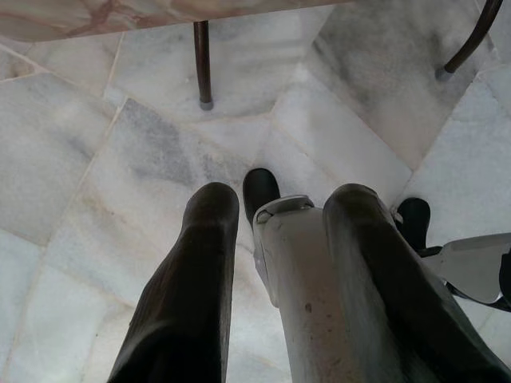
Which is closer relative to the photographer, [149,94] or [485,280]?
[485,280]

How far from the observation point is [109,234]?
651 mm

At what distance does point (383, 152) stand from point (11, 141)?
0.728 meters

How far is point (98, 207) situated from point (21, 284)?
22.7 centimetres

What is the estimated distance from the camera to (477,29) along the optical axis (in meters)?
0.537

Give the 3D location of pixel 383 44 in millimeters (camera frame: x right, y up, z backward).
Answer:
(247, 288, -636)

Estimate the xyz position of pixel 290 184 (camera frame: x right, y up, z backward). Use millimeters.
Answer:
(65, 14, -659)

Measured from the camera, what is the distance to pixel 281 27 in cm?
61.9

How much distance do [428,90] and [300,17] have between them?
0.294m

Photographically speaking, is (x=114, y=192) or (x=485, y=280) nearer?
(x=485, y=280)

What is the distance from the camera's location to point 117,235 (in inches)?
25.67

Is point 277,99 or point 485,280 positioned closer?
point 485,280

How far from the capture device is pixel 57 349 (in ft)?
2.237

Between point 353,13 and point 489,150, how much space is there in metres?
0.397

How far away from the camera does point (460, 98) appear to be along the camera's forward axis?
65.8 cm

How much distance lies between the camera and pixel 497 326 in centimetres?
73.1

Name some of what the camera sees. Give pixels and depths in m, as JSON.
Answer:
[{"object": "pale marble floor tiles", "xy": [72, 161], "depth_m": 0.627}]

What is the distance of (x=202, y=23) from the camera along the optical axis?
452 mm
